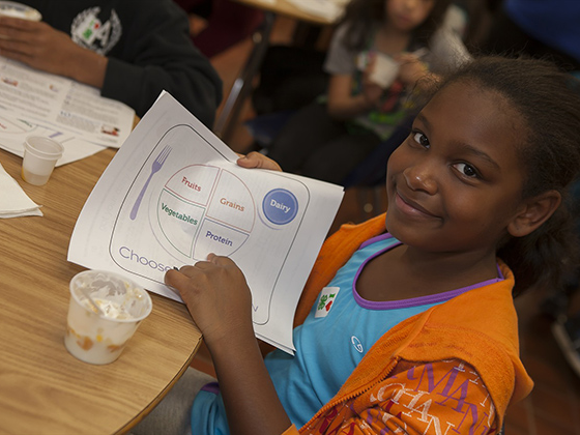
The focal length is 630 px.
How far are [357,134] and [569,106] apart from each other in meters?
1.58

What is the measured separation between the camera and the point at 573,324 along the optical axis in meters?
3.02

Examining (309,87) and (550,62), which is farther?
(309,87)

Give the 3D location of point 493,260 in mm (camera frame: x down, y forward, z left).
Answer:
(74, 1088, -352)

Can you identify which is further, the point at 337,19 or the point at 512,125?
the point at 337,19

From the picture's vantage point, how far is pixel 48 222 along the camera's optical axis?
89cm

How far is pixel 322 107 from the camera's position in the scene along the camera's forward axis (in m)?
2.59

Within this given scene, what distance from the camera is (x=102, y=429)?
625 mm

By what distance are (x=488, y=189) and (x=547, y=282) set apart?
0.33m

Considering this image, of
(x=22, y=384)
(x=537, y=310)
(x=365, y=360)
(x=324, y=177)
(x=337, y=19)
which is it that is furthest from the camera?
(x=537, y=310)

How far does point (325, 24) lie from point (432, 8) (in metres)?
0.51

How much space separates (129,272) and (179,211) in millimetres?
130

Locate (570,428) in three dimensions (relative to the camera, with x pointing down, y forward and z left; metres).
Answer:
(0.85, 2.54, -1.13)

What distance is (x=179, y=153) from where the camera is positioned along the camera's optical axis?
0.91 metres

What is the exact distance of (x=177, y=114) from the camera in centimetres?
88

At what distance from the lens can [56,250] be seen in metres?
0.84

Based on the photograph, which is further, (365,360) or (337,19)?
(337,19)

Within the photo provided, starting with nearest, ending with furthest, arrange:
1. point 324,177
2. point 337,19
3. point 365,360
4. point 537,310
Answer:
point 365,360, point 324,177, point 337,19, point 537,310

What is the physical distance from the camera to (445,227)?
979 mm

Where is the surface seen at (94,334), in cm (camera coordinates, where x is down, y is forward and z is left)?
(13, 68, 21)

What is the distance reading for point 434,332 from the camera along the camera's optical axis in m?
0.87

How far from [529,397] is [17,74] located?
231 cm

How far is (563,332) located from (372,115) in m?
1.44
